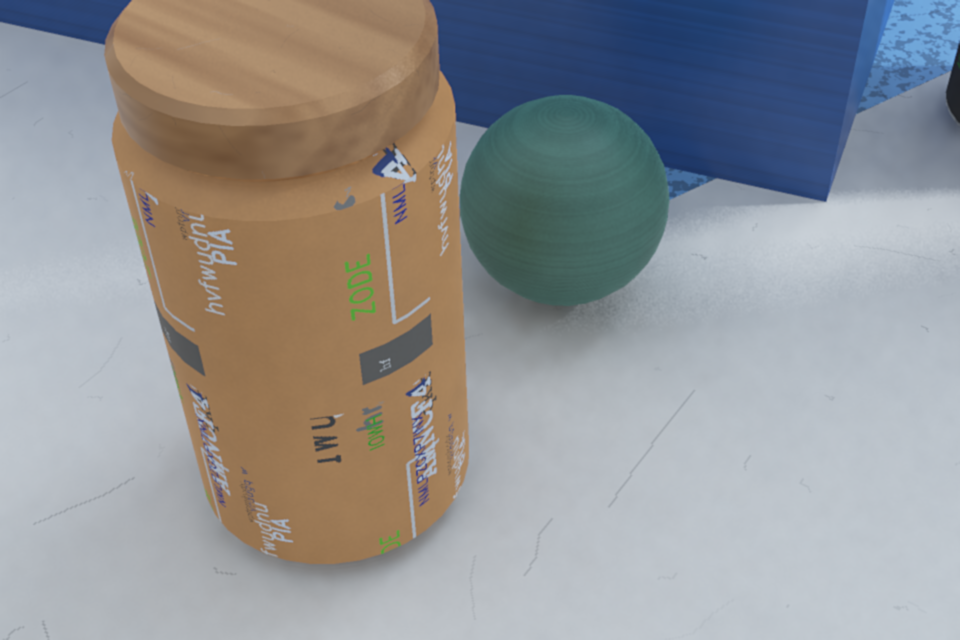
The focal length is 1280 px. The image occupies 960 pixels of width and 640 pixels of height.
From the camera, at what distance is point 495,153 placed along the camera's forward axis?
0.33 metres

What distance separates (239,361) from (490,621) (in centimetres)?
8.5

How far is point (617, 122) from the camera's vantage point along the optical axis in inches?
12.99

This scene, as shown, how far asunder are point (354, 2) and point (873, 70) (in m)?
0.26

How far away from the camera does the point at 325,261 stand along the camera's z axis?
22.9 centimetres

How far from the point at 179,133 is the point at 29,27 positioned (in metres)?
0.29

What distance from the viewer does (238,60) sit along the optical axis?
221 mm

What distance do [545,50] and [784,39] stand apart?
74 mm

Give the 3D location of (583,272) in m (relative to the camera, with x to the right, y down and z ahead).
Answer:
(0.027, -0.012, 0.328)

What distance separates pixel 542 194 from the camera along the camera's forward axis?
1.049 feet

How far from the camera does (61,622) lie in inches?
11.28

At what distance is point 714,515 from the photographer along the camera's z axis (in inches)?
11.98

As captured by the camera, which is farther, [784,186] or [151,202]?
[784,186]

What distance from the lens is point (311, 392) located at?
25.1 cm

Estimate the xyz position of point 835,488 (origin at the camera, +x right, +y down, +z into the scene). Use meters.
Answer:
(0.086, 0.041, 0.309)

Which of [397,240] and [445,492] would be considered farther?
[445,492]

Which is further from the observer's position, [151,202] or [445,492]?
[445,492]
